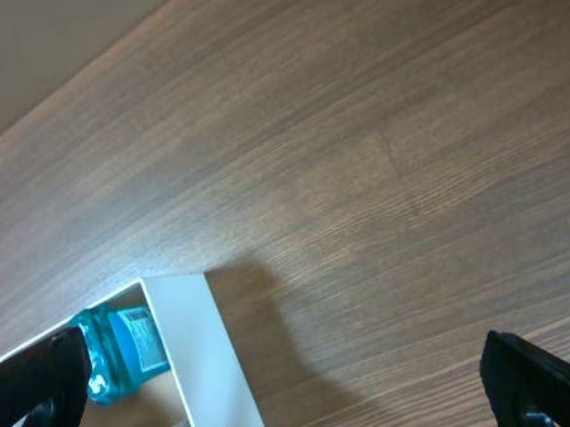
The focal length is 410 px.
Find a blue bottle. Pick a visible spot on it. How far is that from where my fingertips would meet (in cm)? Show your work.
Where the fingertips would meet: at (294, 348), depth: about 9.5 cm
Blue bottle: at (124, 344), depth: about 34.4 cm
Forward = object depth - fingertip depth = 34.4 - 9.5 = 24.9 cm
Right of the fingertips: about -14.4 cm
Down from the fingertips: about 8.8 cm
Distance = sqrt(forward^2 + right^2 + down^2) = sqrt(24.9^2 + (-14.4)^2 + 8.8^2) = 30.1 cm
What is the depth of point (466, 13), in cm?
38.5
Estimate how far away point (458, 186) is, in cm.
36.8
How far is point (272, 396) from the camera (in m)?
0.40
